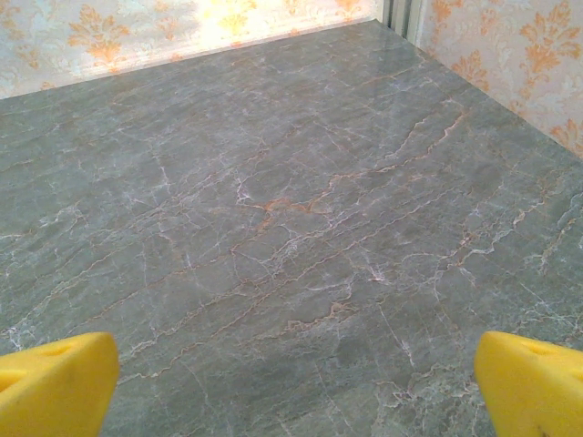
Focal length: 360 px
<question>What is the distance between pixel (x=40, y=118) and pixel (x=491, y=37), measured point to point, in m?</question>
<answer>Around 0.437 m.</answer>
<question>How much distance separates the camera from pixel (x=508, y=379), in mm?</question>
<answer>Around 81 mm.</answer>
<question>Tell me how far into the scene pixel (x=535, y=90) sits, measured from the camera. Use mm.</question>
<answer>Around 310 mm.</answer>
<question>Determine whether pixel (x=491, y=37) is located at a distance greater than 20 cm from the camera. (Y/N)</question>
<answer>Y.</answer>
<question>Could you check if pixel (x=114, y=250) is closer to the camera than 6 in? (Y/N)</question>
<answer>N.</answer>
